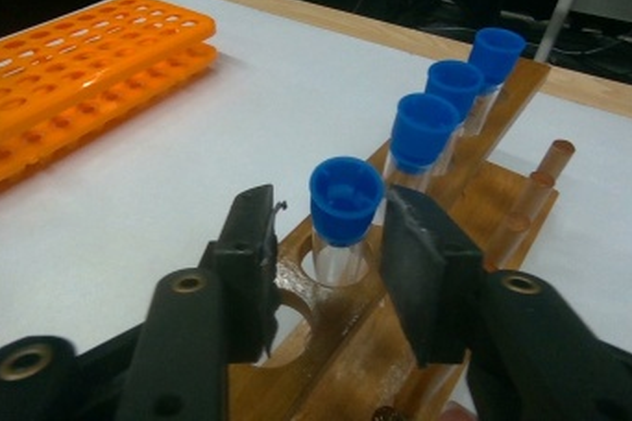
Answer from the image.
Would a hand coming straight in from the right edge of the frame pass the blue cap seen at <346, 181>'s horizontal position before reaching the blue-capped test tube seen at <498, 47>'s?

no

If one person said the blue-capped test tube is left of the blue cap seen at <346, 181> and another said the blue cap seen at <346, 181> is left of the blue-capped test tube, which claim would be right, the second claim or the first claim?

the second claim

